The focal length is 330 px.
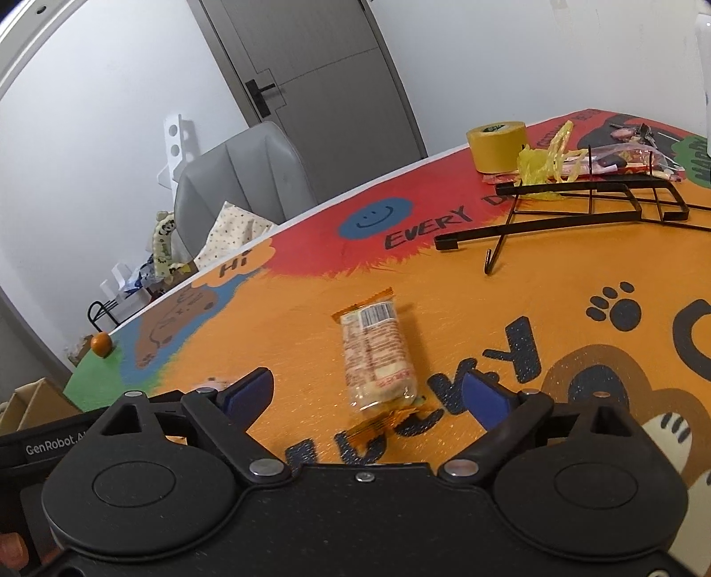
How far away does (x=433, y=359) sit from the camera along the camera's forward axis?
0.21m

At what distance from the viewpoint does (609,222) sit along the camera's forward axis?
22.5cm

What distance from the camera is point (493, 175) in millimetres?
376

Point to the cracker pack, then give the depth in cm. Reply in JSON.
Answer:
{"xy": [377, 355], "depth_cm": 19.6}

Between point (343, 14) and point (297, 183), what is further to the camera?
point (343, 14)

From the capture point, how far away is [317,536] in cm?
4.0

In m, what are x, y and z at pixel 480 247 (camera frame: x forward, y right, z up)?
(0.275, 0.100, 0.040)

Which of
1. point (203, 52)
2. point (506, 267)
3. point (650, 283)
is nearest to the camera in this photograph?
point (650, 283)

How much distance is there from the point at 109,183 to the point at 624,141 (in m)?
2.30

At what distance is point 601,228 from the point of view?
0.756 feet

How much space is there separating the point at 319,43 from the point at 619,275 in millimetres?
1875

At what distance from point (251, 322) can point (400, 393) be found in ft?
0.67

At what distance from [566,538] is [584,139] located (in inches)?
20.63

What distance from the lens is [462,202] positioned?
349 mm

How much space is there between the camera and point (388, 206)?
41.0 cm

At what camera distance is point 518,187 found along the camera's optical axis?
0.30 metres

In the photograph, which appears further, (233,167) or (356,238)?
(233,167)

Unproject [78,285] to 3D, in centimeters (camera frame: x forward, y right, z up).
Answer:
(175.9, -208.3, 5.8)
